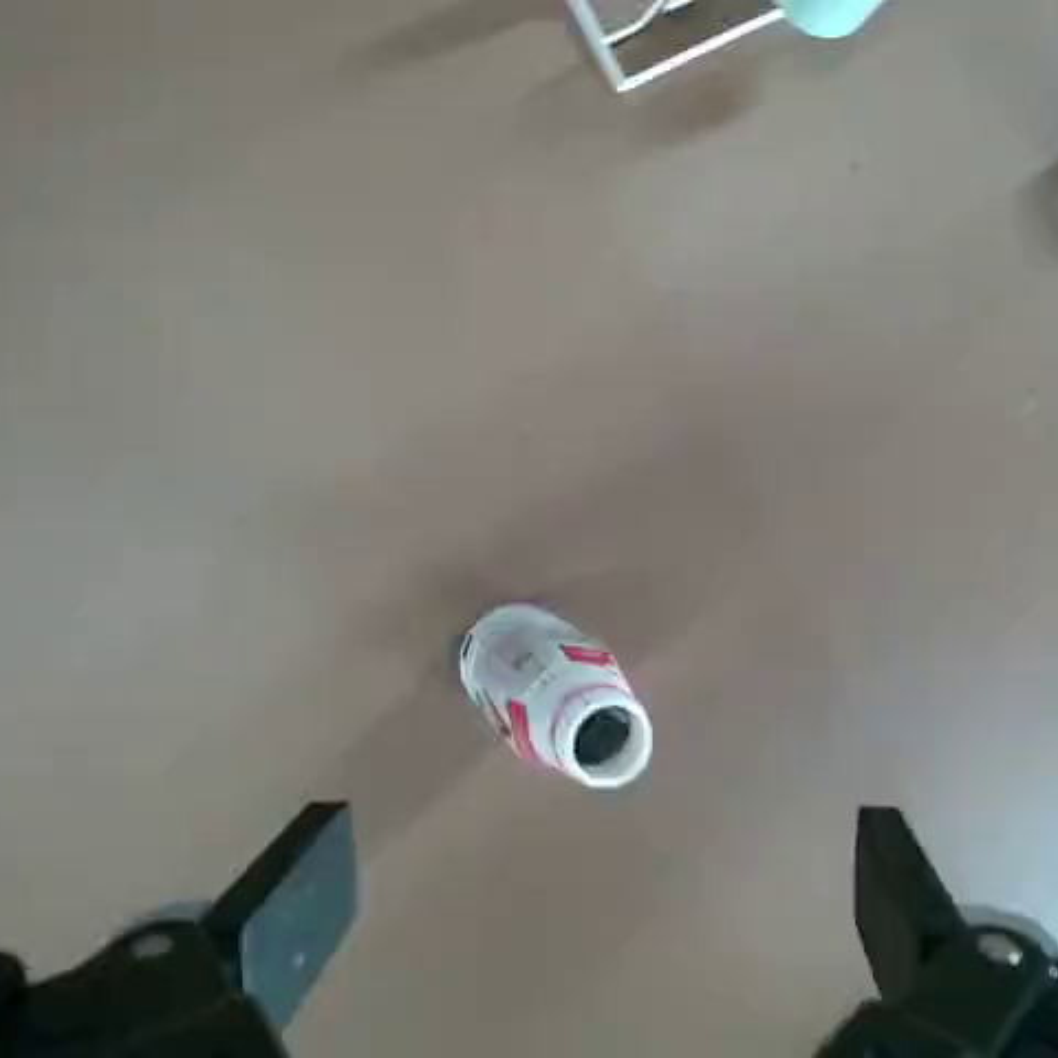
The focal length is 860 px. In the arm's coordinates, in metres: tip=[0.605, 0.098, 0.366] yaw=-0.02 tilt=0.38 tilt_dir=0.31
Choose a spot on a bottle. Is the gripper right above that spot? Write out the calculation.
Bottle: pixel (556, 697)
Going straight down, the gripper lands at: (432, 623)
Offset right in the image ~ 0.035 m
Offset up in the image ~ -0.015 m
Image right, in the arm's axes = (cos(yaw), sin(yaw)) = (cos(-0.02), sin(-0.02)) = (1.000, -0.020)
Image up, in the arm's axes = (-sin(yaw), cos(yaw)) = (0.020, 1.000)
Move = offset right * image right + offset up * image up = 0.035 * (1.000, -0.020) + (-0.015) * (0.020, 1.000) = (0.035, -0.016) m
New position = tip + move = (0.605, 0.098) + (0.035, -0.016) = (0.640, 0.082) m
Distance to move = sqrt(0.035**2 + (-0.016)**2) = 0.038 m
Lined up (within 0.02 m)? 0.038 >= 0.02, so no
